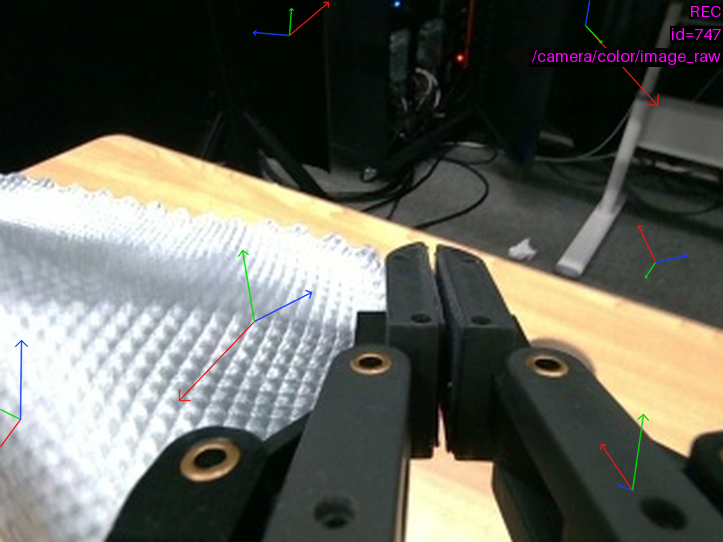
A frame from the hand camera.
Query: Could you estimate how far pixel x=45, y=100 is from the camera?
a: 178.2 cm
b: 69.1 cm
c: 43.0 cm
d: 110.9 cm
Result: d: 110.9 cm
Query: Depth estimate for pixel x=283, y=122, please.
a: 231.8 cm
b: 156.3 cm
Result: b: 156.3 cm
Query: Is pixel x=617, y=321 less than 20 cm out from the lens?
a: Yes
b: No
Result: b: No
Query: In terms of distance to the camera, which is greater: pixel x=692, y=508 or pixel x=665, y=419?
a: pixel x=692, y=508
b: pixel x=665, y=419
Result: b: pixel x=665, y=419
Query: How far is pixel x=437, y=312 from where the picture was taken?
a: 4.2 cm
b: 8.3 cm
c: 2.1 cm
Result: b: 8.3 cm
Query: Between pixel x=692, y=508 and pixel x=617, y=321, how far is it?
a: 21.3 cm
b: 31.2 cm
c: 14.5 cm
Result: b: 31.2 cm
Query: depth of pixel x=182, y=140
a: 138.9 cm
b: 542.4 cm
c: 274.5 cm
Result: a: 138.9 cm
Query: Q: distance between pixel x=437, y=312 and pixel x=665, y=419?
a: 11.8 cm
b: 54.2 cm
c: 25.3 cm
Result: c: 25.3 cm
